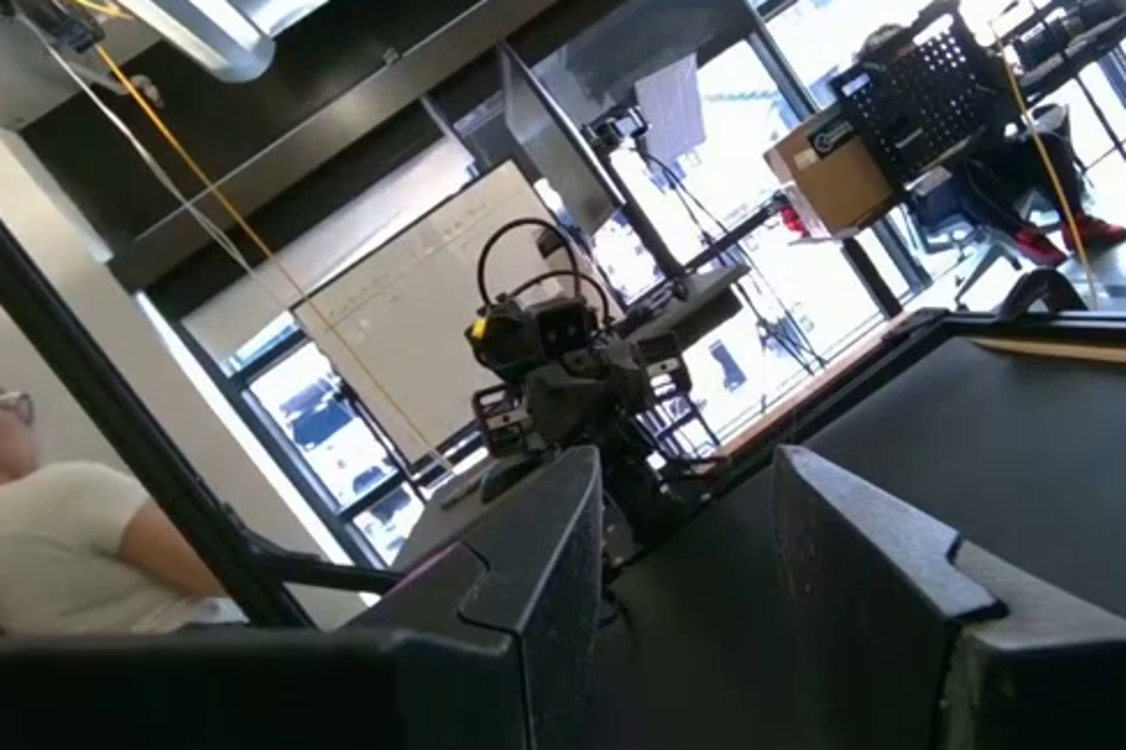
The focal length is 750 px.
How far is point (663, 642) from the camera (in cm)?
58.0
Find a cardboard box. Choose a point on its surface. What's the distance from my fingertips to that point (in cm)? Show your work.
Where the fingertips would meet: at (699, 476), depth ≈ 10.9 cm
Cardboard box: at (820, 160), depth ≈ 238.3 cm
Ahead = object depth - fingertip depth = 238.3 - 10.9 = 227.4 cm
Right of the fingertips ≈ 60.7 cm
Down from the fingertips ≈ -62.1 cm
Total distance = √(ahead² + right² + down²) = √(227.4² + 60.7² + (-62.1)²) = 243.4 cm
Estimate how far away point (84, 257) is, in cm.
328.1
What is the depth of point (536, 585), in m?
0.07
